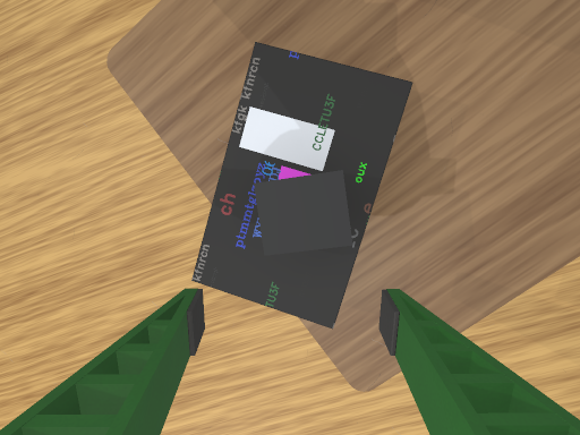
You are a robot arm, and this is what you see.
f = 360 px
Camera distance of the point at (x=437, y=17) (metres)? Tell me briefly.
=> 0.268 meters, roughly.
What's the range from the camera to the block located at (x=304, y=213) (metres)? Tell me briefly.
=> Somewhere near 0.189 meters.
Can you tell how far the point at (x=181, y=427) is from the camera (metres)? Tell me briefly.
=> 0.329 meters from the camera.
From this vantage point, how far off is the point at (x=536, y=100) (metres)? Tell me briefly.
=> 0.263 meters.
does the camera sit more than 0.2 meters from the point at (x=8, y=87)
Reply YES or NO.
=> YES.
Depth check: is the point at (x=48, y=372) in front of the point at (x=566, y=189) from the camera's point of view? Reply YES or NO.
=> NO.
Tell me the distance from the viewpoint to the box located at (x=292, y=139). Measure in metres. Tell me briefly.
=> Its depth is about 0.235 meters.
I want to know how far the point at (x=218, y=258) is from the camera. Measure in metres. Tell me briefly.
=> Approximately 0.249 meters.
